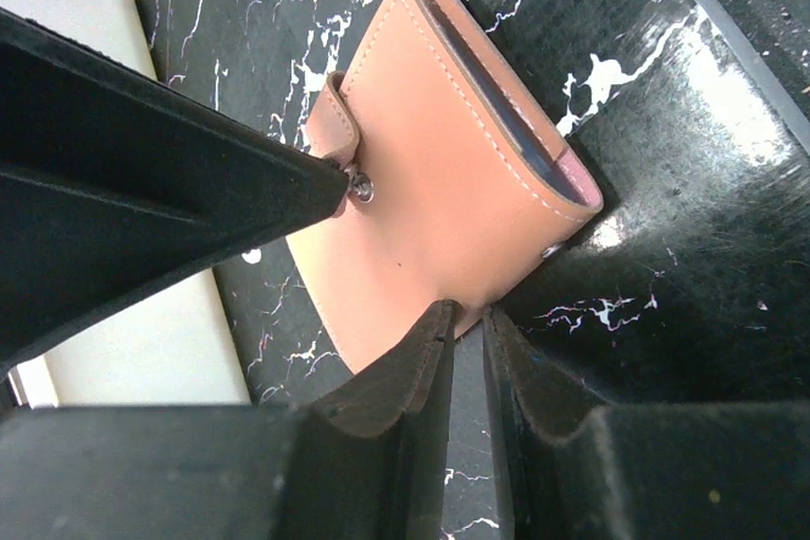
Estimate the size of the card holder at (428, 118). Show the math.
Physical size: about 8.0 cm
Opposite edges: (327, 81), (493, 301)
Size in the image = sqrt((493 - 327)^2 + (301 - 81)^2) = 276 px
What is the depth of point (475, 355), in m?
0.16
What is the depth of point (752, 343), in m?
0.11
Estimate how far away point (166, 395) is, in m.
0.25
